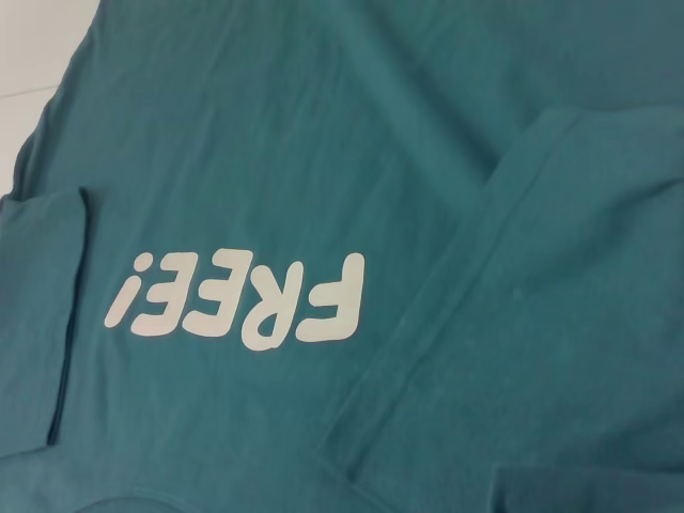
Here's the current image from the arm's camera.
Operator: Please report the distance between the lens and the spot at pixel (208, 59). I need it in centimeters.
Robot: Its depth is about 48.7 centimeters.
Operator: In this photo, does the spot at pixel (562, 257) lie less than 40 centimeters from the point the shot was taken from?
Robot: Yes
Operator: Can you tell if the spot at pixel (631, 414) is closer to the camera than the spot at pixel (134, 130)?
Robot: Yes
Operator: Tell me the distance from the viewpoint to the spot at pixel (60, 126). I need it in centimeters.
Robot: Depth: 54.6 centimeters.
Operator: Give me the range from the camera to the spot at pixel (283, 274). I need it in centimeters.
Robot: 35.2 centimeters, roughly.
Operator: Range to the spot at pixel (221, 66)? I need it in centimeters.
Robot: Roughly 47.4 centimeters.
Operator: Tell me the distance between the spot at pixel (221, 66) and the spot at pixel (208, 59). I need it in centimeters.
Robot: They're about 2.0 centimeters apart.
